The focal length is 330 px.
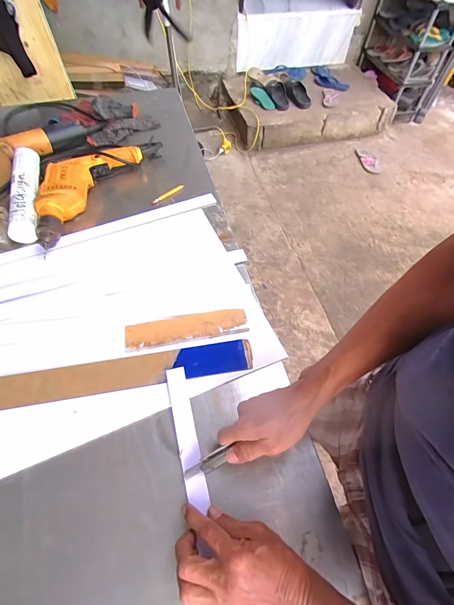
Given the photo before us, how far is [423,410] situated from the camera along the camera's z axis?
0.857 ft

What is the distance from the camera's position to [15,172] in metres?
0.645

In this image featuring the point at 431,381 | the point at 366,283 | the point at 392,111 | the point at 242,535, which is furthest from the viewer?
the point at 392,111

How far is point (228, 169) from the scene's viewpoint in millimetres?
1955

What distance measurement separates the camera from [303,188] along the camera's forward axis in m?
1.933

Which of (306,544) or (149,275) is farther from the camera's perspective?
(149,275)

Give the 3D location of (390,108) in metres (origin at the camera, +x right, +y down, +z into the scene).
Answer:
(1.008, -1.197, 2.016)

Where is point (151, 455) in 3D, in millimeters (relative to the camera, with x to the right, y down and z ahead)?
(-101, 206, 439)

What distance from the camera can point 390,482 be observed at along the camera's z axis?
1.032 feet

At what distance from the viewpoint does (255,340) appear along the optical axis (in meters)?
0.527

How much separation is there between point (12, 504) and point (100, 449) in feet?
0.365

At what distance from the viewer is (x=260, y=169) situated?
199.4 cm

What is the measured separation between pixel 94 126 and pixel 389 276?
4.531 feet

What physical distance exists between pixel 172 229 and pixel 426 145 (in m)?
2.257

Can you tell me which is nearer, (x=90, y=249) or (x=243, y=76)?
(x=90, y=249)

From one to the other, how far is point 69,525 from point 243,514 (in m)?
0.211

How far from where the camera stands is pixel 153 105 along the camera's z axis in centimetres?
90.3

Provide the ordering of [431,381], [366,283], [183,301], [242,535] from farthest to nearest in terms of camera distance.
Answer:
[366,283]
[183,301]
[242,535]
[431,381]

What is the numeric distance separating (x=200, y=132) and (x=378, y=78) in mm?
1314

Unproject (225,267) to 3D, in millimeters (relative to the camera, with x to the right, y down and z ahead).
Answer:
(-3, -66, 616)

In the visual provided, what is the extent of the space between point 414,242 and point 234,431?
1.707 metres

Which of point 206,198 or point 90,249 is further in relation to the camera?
point 206,198

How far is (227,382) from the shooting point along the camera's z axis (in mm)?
493
